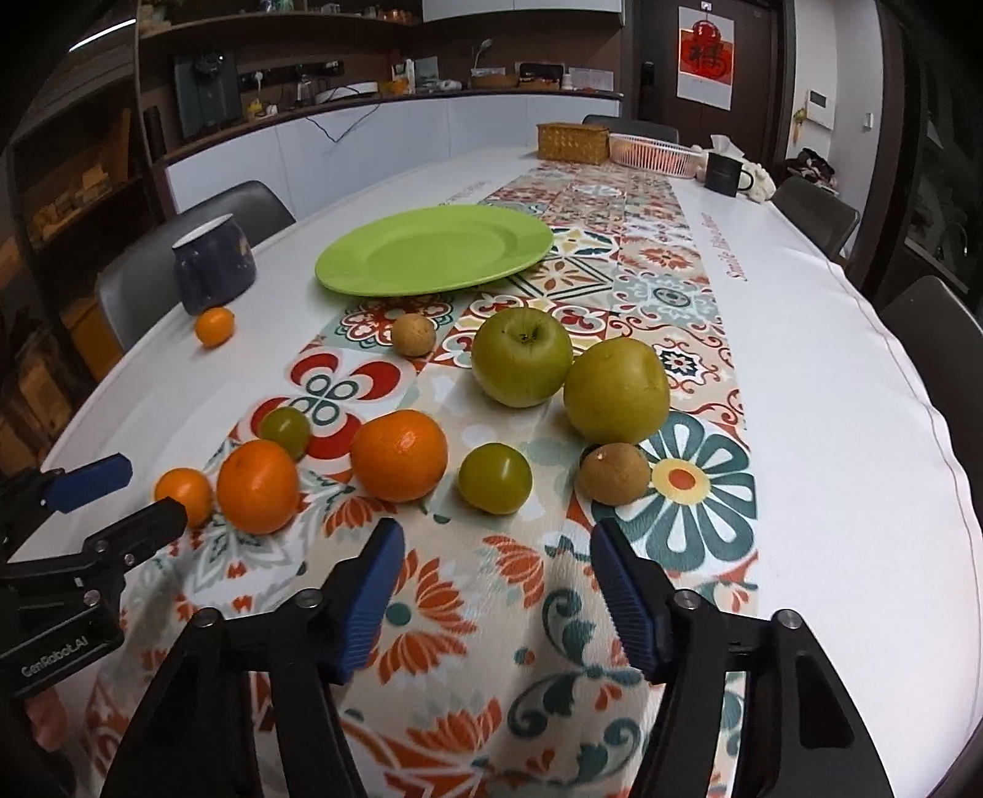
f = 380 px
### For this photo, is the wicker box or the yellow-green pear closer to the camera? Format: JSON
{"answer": "yellow-green pear"}

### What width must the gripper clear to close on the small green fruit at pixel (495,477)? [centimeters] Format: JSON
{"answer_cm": 2.9}

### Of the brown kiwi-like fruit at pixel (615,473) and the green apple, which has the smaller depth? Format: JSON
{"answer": "brown kiwi-like fruit"}

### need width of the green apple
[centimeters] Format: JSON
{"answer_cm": 4.6}

